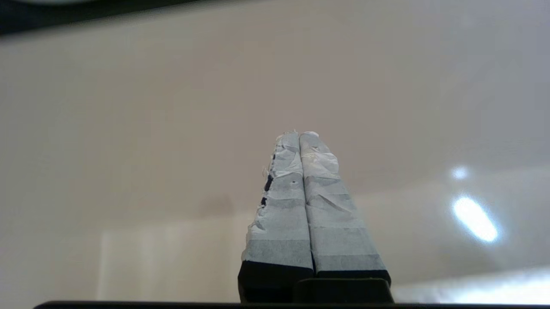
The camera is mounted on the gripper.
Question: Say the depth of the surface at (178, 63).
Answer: Roughly 26.0 centimeters from the viewpoint.

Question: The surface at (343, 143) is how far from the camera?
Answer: Looks like 22.5 centimeters.

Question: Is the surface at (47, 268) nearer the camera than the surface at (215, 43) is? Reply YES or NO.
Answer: YES.

